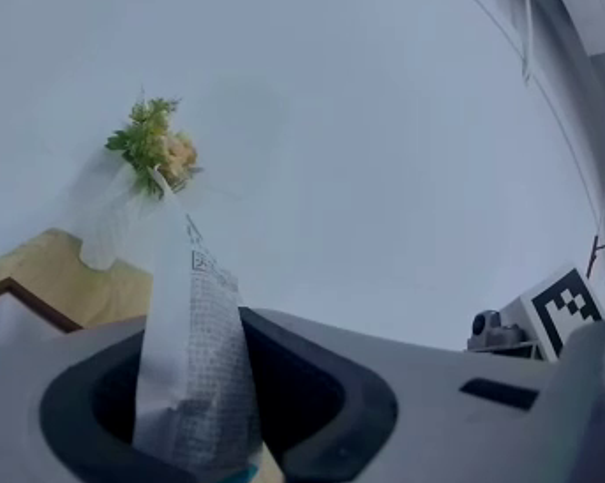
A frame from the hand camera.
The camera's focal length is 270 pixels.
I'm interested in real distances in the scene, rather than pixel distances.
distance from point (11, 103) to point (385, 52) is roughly 95 cm
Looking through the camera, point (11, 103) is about 27 cm away.
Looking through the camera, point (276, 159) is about 57 cm away.
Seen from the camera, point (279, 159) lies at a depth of 57 cm.
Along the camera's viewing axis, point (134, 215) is 39 cm out.
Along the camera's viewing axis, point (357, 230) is 71 cm out.
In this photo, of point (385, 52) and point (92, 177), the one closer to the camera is point (92, 177).
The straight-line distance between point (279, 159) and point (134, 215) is 33 cm.
